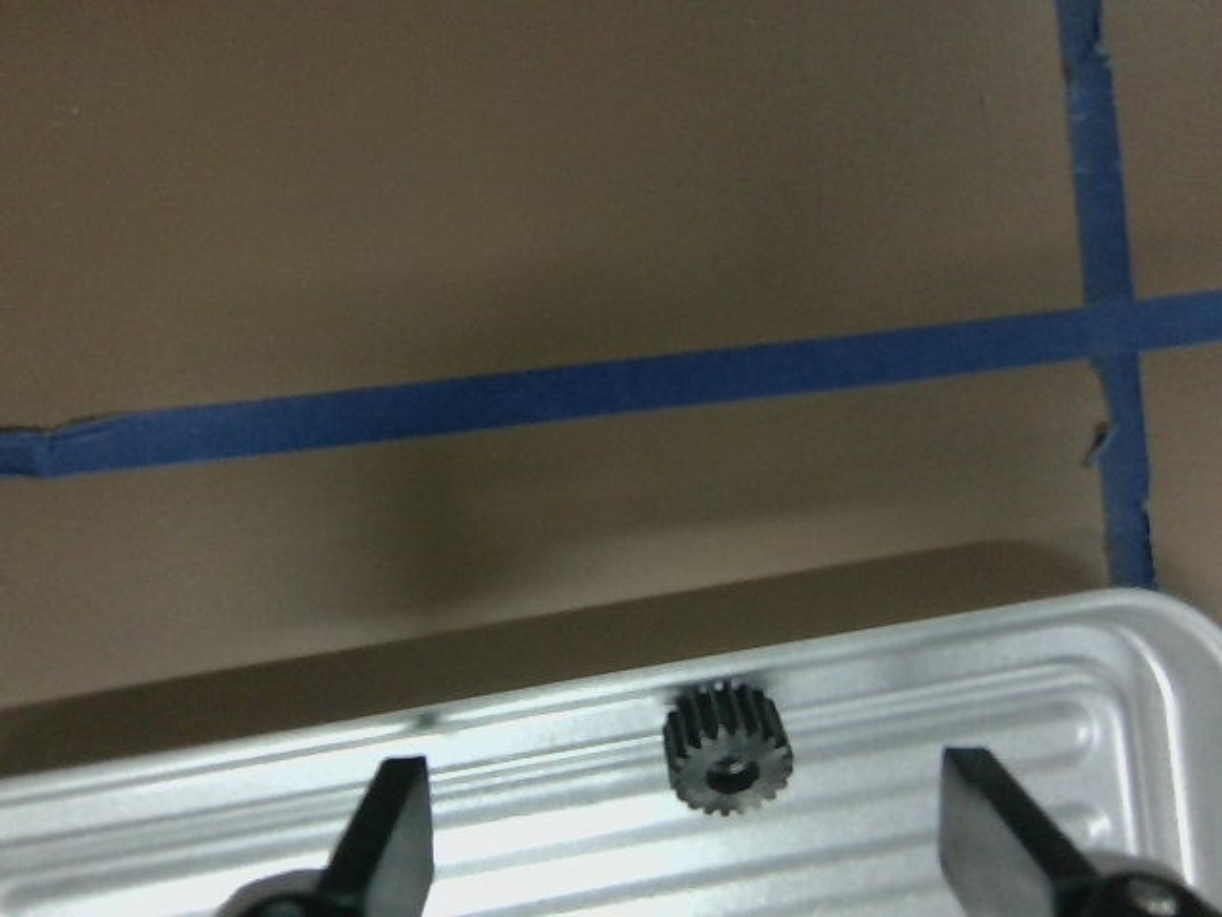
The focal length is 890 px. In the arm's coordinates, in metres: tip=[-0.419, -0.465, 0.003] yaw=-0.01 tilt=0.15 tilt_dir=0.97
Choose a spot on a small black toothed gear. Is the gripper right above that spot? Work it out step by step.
Small black toothed gear: at (728, 744)
Going straight down, the gripper lands at: (680, 778)
Gap right in the picture ≈ 0.008 m
Gap up in the picture ≈ 0.009 m
Picture right, in the arm's axes = (cos(yaw), sin(yaw)) = (cos(-0.01), sin(-0.01)) = (1.000, -0.010)
Picture up, in the arm's axes = (-sin(yaw), cos(yaw)) = (0.010, 1.000)
Move = gap right · picture right + gap up · picture up = 0.008 · (1.000, -0.010) + 0.009 · (0.010, 1.000) = (0.008, 0.009) m
New position = tip + move = (-0.419, -0.465) + (0.008, 0.009) = (-0.411, -0.456) m
Length of the move = √(0.008² + 0.009²) = 0.012 m
Lined up (within 0.02 m)? 0.012 < 0.02, so yes
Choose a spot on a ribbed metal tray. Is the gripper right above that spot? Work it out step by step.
Ribbed metal tray: at (1093, 688)
Going straight down, the gripper lands at: (680, 778)
Gap right in the picture ≈ 0.083 m
Gap up in the picture ≈ 0.011 m
Picture right, in the arm's axes = (cos(yaw), sin(yaw)) = (cos(-0.01), sin(-0.01)) = (1.000, -0.010)
Picture up, in the arm's axes = (-sin(yaw), cos(yaw)) = (0.010, 1.000)
Move = gap right · picture right + gap up · picture up = 0.083 · (1.000, -0.010) + 0.011 · (0.010, 1.000) = (0.083, 0.010) m
New position = tip + move = (-0.419, -0.465) + (0.083, 0.010) = (-0.336, -0.455) m
Length of the move = √(0.083² + 0.010²) = 0.084 m
Lined up (within 0.02 m)? 0.084 ≥ 0.02, so no
